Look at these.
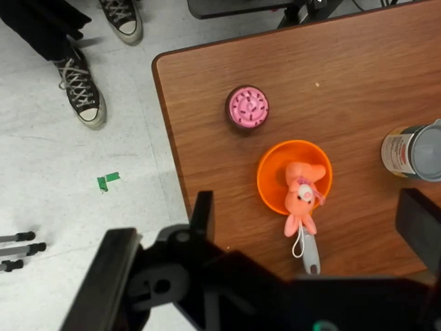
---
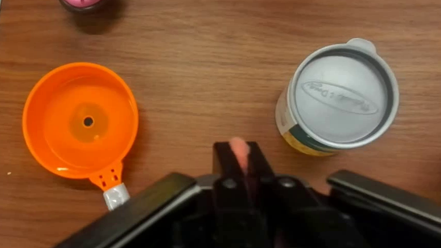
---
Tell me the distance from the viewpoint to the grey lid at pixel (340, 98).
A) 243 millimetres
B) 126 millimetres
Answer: A
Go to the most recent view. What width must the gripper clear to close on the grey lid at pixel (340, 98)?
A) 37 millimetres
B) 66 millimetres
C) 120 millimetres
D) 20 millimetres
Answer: B
